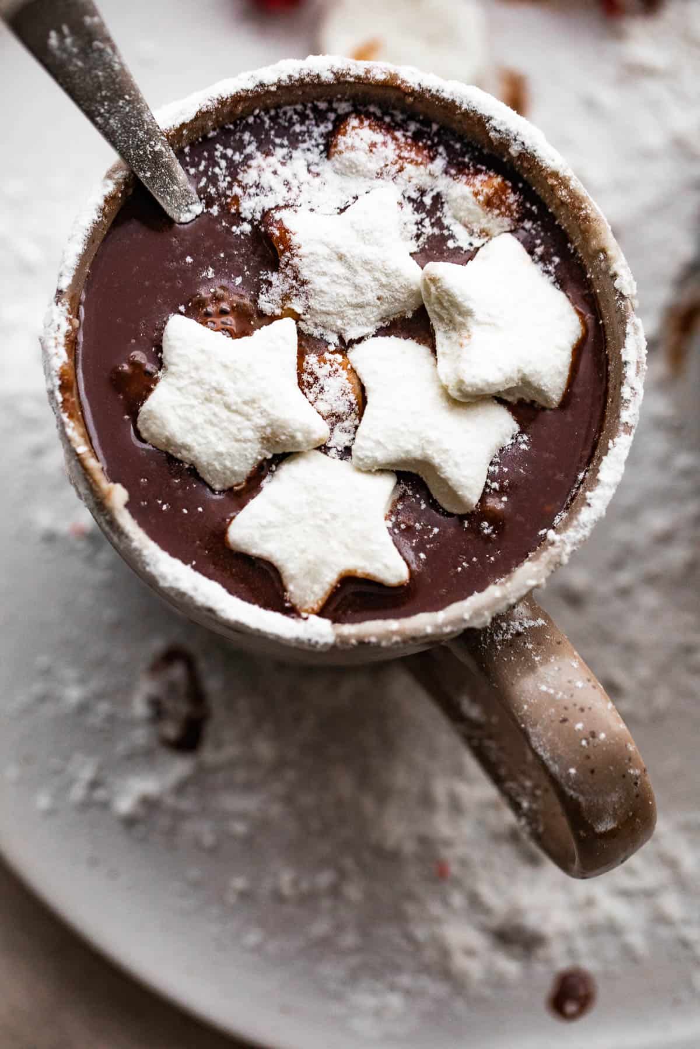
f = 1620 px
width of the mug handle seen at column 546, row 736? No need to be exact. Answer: approximately 21 mm
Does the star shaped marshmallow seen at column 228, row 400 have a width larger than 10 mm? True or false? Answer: true
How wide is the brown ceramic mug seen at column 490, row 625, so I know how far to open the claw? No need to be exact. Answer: approximately 73 mm
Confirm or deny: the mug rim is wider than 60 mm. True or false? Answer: true
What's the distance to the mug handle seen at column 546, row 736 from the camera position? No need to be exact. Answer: approximately 234 mm
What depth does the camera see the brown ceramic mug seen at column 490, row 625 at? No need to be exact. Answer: approximately 236 mm
